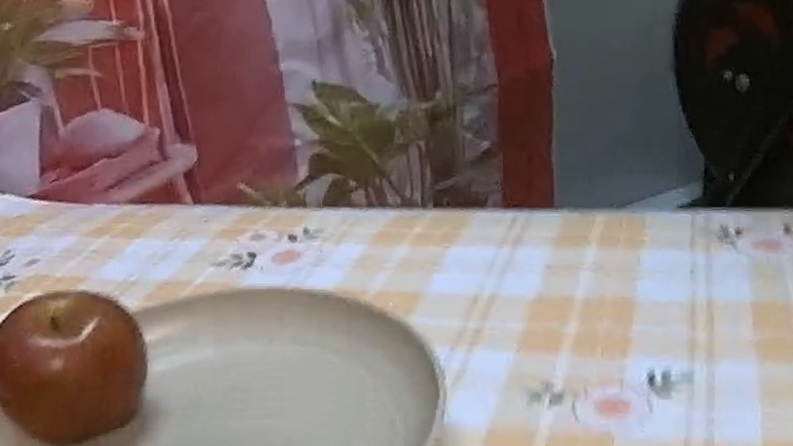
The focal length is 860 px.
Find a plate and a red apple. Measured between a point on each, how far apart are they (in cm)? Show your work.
Plate: pixel (291, 412), depth ~ 34.4 cm
Red apple: pixel (67, 360), depth ~ 32.5 cm
Difference in the image plane ~ 8.9 cm
Depth difference = 34.4 - 32.5 = 1.9 cm
Straight-line distance = sqrt(difference in the image plane**2 + depth difference**2) = sqrt(8.9**2 + 1.9**2) = 9.1 cm
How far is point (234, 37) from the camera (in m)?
0.85
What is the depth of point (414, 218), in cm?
51.8
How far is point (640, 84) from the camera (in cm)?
149.1
